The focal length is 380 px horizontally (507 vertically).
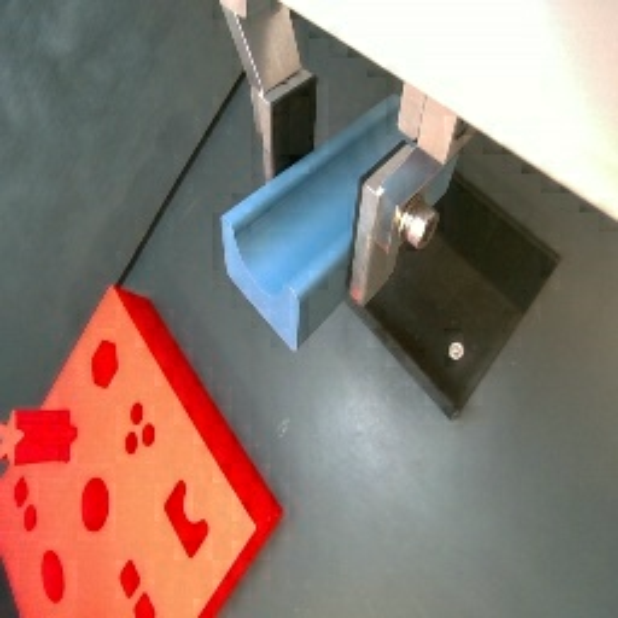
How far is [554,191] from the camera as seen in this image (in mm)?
280

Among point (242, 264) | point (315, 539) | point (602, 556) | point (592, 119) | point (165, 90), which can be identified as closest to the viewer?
point (592, 119)

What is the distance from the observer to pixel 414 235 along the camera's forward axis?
11.2 cm

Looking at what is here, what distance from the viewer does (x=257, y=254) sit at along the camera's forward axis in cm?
13.6

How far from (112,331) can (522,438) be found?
35.6cm

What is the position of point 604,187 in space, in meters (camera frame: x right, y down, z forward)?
(0.049, -0.015, 0.061)

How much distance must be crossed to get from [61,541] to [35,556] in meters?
0.036

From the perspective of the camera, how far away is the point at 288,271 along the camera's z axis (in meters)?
0.136

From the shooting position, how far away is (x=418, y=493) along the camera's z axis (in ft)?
0.940

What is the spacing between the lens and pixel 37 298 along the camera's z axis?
1.351 feet

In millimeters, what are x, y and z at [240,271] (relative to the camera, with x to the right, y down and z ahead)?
(-23, -11, 139)

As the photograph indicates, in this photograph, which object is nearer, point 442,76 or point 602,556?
point 442,76

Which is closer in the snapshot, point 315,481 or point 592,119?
point 592,119

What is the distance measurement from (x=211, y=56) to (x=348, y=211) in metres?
0.317

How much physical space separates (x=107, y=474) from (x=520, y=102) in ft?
1.231

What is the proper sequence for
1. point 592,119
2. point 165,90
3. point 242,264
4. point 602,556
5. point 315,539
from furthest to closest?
point 165,90
point 315,539
point 602,556
point 242,264
point 592,119

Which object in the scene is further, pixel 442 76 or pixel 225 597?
pixel 225 597

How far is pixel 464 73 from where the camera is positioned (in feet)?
0.225

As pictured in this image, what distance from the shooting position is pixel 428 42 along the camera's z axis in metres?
0.071

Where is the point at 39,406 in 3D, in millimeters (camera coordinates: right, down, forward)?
(-312, 85, 445)

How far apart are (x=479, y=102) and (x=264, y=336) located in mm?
298

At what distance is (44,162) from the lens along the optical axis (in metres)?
0.379

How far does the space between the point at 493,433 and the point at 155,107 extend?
0.386 meters
